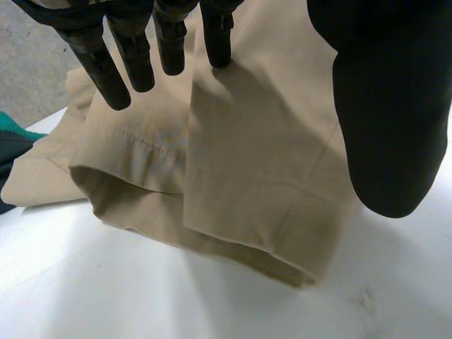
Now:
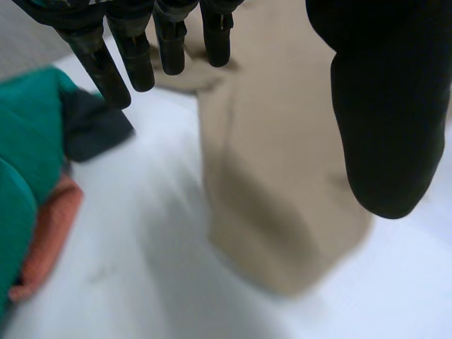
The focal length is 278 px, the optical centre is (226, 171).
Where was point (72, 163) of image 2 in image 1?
out of view
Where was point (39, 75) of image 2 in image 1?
out of view
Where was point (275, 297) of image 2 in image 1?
out of view
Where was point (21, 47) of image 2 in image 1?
[33, 96]
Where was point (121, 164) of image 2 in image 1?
[20, 220]
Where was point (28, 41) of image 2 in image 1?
[39, 90]
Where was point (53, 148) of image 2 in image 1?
out of view
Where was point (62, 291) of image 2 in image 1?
out of view
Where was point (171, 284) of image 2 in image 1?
out of view
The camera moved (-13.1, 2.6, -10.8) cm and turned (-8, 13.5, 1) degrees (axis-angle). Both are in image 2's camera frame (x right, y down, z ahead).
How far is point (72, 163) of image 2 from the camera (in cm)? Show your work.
Same point in image 1: out of view, so can't triangulate
Depth ≈ 34.8 cm
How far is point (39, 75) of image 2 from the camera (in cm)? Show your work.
Same point in image 1: out of view, so can't triangulate
Depth ≈ 33.6 cm
